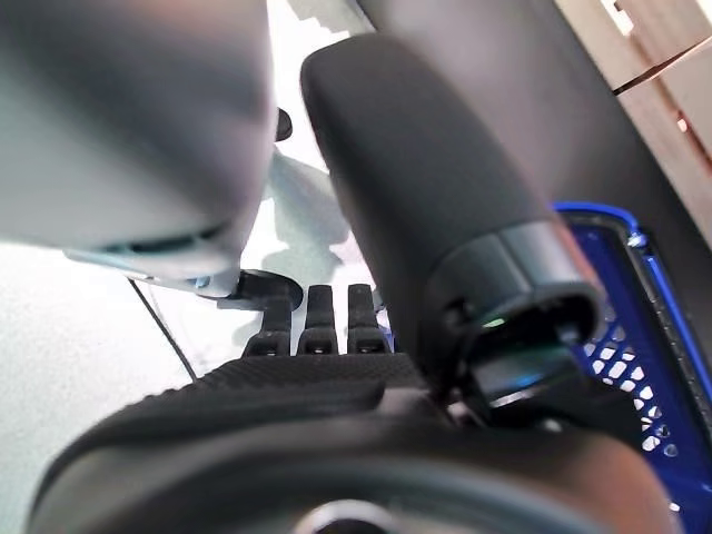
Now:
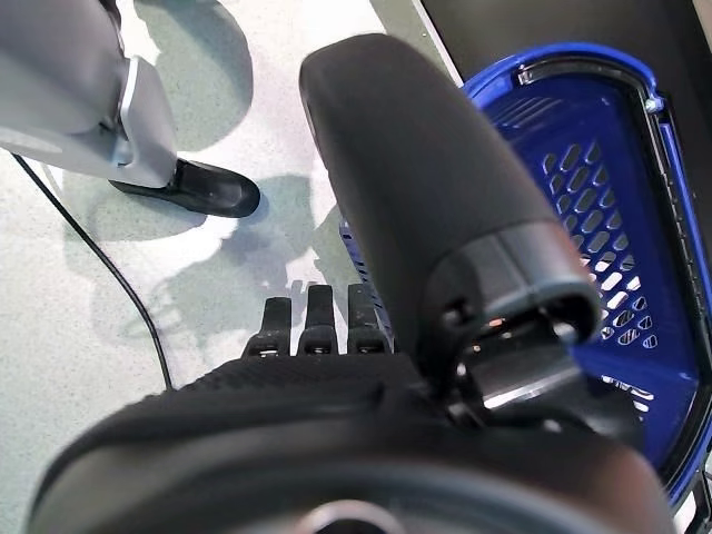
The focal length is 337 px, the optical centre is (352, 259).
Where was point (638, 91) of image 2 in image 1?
[619, 232]
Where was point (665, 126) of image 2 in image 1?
[650, 258]
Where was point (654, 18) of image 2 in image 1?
[631, 169]
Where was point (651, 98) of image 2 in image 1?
[633, 236]
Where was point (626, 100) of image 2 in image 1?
[611, 237]
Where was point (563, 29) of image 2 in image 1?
[558, 165]
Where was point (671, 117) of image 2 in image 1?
[655, 252]
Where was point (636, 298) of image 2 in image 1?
[651, 407]
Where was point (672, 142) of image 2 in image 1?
[659, 272]
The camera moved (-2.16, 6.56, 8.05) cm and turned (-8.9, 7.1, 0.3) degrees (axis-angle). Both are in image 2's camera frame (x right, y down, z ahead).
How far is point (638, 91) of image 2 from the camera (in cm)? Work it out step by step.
Same point in image 1: (619, 232)
Lens distortion: small
Without the rotation = (619, 232) rotated by (8.9, -7.1, -0.3) degrees = (562, 182)
Disparity in y = 182 - 91 = 91 px
Pixels from centre = 182 - 259 = -77 px
Depth = (focal length × move down - pixels from centre × move ahead) / disparity = (337 × 6.56 - (-77) × 8.05) / 91 = (2210.72 - (-619.85)) / 91 = 2830.57 / 91 = 31.1 cm
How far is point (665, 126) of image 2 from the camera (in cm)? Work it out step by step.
Same point in image 1: (650, 258)
Lens distortion: small
Without the rotation = (650, 258) rotated by (8.9, -7.1, -0.3) degrees = (585, 206)
Disparity in x = 585 - 665 = -80 px
Pixels from centre = 585 - 352 = 233 px
Depth = (focal length × move right - pixels from centre × move ahead) / disparity = (337 × (-2.16) - 233 × 8.05) / (-80) = (-727.92 - 1875.65) / (-80) = -2603.57 / (-80) = 32.5 cm
